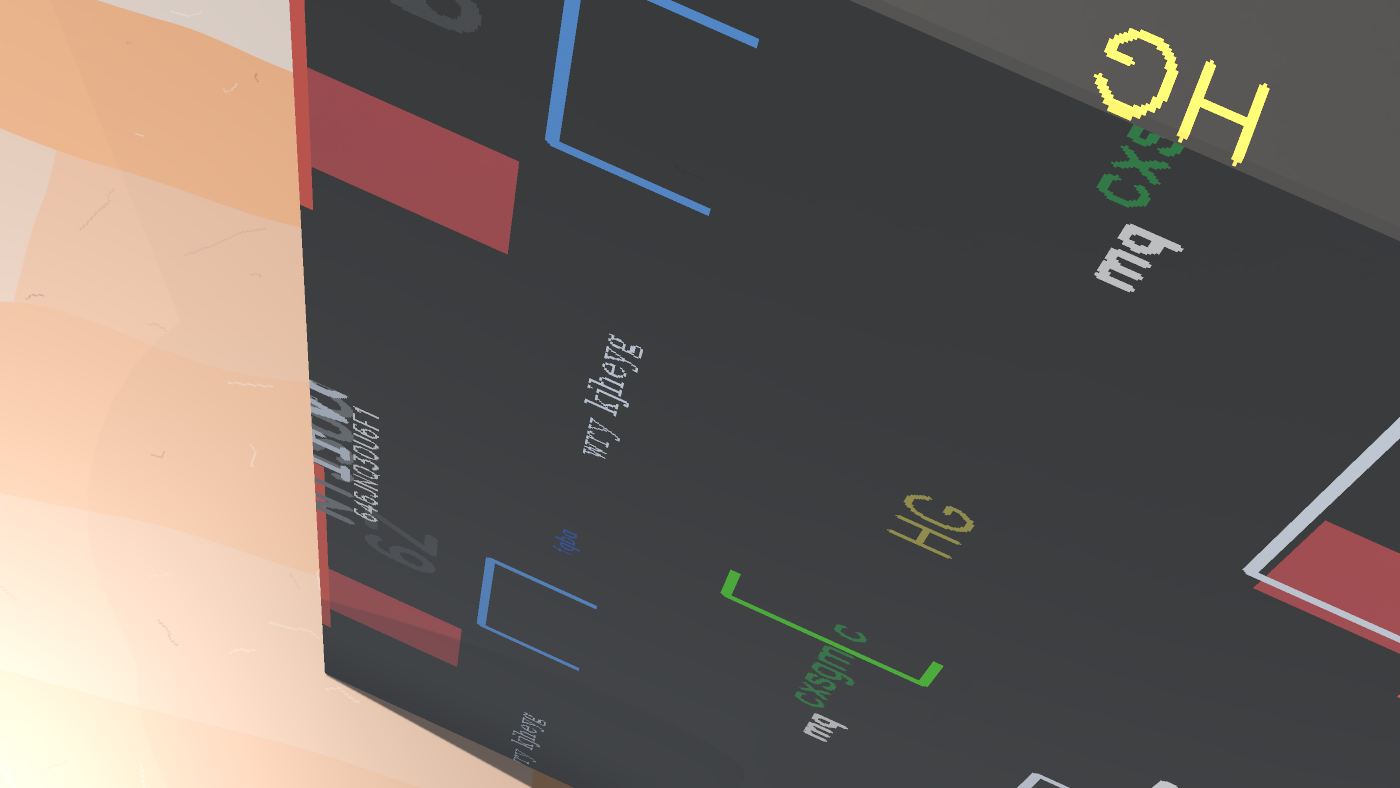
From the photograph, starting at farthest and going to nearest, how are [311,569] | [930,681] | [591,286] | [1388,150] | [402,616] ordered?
[311,569], [402,616], [930,681], [591,286], [1388,150]

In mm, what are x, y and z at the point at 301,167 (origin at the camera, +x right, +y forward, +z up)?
(-48, 276, 27)

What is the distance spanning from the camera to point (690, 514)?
31.9cm

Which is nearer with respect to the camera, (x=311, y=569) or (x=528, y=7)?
(x=528, y=7)

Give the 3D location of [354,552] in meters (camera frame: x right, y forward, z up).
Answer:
(-0.059, 0.392, -0.027)

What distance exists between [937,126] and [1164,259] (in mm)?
25

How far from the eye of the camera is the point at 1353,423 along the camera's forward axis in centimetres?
23.0

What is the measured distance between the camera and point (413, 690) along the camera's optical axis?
17.67 inches

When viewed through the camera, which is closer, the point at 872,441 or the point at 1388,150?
the point at 1388,150

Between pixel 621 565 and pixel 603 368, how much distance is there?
6.3 cm

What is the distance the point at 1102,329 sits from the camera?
0.769 ft

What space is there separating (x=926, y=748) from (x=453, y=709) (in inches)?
4.81

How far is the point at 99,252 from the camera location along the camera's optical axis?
496 mm

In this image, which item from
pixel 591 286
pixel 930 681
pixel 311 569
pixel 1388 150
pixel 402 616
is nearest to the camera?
pixel 1388 150

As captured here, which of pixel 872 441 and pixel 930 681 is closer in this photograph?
pixel 872 441

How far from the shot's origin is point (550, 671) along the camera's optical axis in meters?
0.404

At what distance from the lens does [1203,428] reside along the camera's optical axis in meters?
0.243

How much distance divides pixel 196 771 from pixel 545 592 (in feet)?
0.394

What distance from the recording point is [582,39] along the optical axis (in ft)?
0.747

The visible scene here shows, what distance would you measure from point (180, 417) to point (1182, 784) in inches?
9.49

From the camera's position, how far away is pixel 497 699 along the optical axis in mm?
431

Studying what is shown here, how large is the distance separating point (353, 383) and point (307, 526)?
15.6 cm

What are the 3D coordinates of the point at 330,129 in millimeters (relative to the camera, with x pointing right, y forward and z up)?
(-43, 265, 31)
